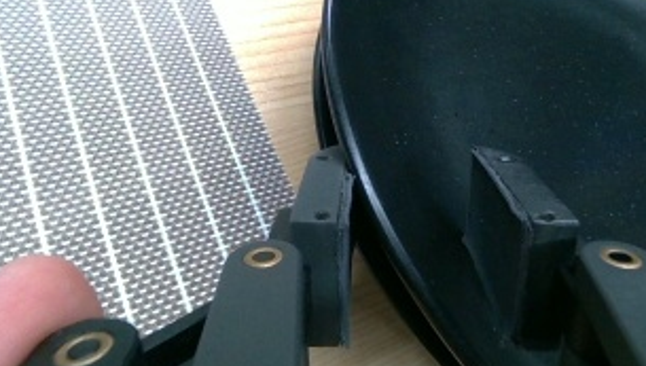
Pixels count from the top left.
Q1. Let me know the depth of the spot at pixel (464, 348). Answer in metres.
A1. The spot at pixel (464, 348) sits about 0.077 metres away.

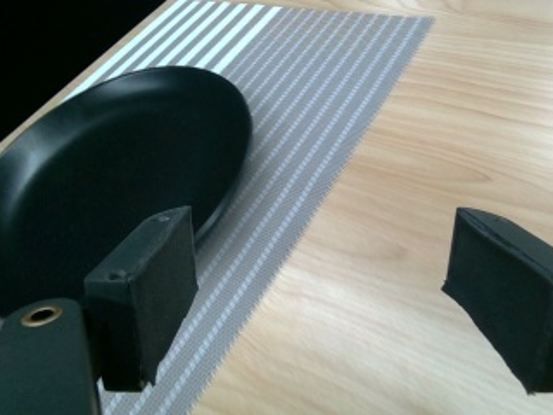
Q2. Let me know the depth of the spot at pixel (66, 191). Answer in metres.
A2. The spot at pixel (66, 191) sits about 0.283 metres away.

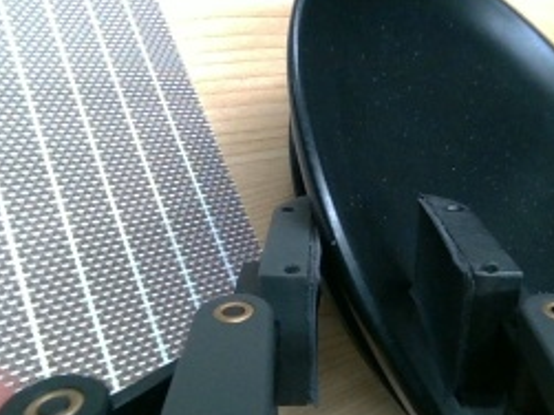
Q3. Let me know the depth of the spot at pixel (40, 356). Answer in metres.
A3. The spot at pixel (40, 356) sits about 0.114 metres away.

